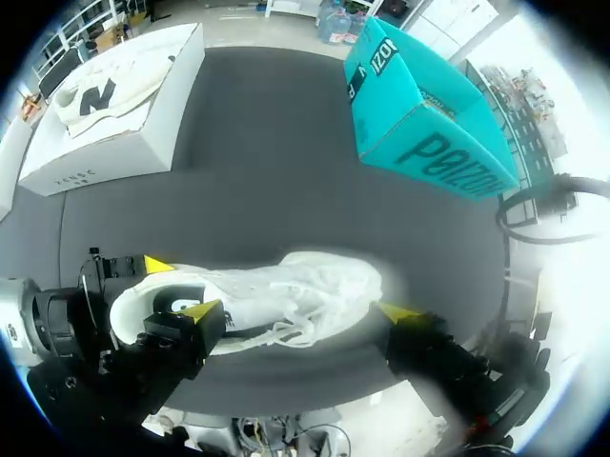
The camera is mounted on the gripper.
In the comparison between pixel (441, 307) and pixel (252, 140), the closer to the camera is pixel (252, 140).
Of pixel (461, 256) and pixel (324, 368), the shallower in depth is pixel (324, 368).
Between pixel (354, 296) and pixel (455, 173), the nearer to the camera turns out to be pixel (354, 296).
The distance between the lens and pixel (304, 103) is 299 millimeters.
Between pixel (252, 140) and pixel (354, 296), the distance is 247 millimeters.
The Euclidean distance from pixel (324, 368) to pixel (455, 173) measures 398 millimeters.
